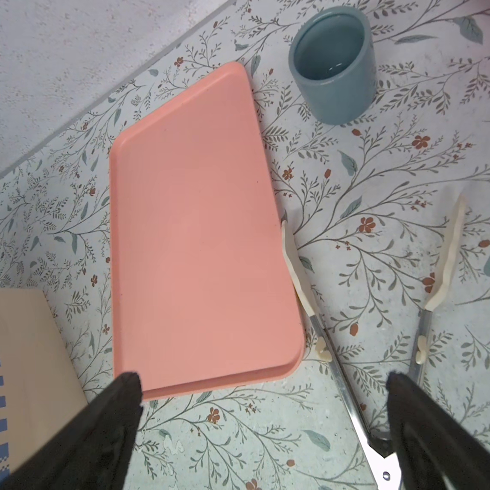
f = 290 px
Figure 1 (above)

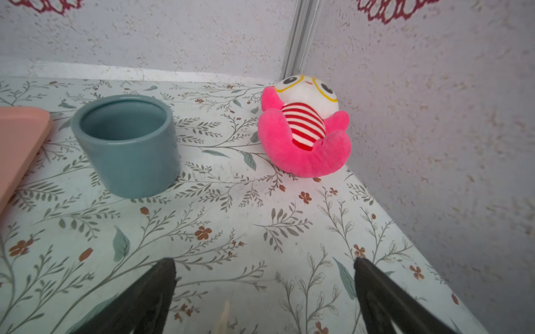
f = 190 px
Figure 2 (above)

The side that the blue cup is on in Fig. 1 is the right.
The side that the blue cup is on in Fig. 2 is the left.
